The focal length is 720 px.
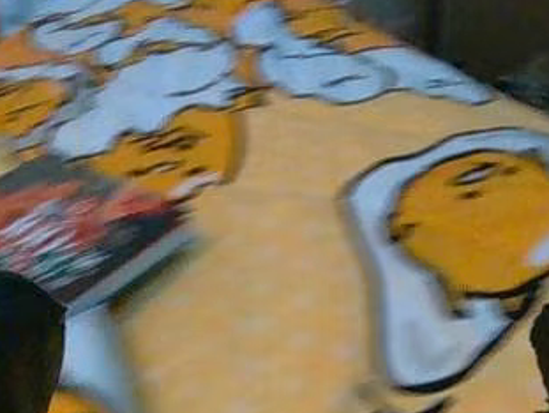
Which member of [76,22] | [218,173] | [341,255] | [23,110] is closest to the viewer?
[341,255]

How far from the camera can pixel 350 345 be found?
0.355 metres

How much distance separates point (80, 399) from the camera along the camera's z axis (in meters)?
0.276

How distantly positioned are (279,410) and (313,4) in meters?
0.603

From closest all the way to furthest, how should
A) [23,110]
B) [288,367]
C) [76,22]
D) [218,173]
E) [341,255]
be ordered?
[288,367]
[341,255]
[218,173]
[23,110]
[76,22]

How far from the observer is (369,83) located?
0.603m

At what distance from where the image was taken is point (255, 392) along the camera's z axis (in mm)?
331

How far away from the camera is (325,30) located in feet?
2.432

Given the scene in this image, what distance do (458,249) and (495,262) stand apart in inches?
0.82

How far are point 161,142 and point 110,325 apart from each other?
22.1 centimetres

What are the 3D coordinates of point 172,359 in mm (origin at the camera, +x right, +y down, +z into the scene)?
(-50, 75, 345)

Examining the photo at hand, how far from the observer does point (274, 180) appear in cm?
47.9

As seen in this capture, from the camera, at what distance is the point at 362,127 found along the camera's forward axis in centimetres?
53.2

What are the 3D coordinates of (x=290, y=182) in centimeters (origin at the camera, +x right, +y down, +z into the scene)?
(1.0, -1.4, 47.5)

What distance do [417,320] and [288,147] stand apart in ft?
0.621

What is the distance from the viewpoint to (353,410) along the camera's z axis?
326 millimetres

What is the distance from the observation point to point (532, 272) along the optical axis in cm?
39.6

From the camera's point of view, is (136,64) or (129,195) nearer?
(129,195)

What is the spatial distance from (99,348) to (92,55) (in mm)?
486

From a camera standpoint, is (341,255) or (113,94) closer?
(341,255)

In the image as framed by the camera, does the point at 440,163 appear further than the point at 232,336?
Yes

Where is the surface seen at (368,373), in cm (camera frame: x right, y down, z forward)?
(4.4, 8.0, 34.2)

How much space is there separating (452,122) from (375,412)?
0.270 metres
